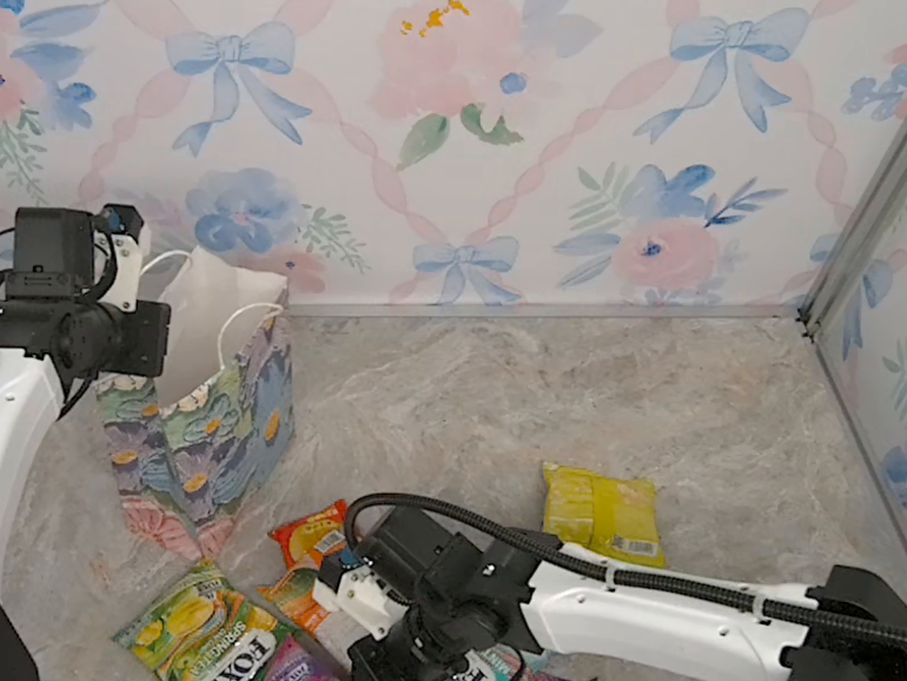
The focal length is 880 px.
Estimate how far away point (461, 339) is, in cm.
120.7
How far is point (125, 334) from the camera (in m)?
0.75
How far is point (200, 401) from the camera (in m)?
0.81
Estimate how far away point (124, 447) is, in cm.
88.4
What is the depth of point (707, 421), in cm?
111.7
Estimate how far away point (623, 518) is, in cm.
97.9
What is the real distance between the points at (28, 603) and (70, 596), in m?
0.04
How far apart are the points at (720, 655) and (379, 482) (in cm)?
57.4
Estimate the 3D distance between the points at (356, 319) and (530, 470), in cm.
32.9
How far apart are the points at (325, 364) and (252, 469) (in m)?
0.26
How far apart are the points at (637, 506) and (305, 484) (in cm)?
38.4
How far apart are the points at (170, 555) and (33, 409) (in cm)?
45.3
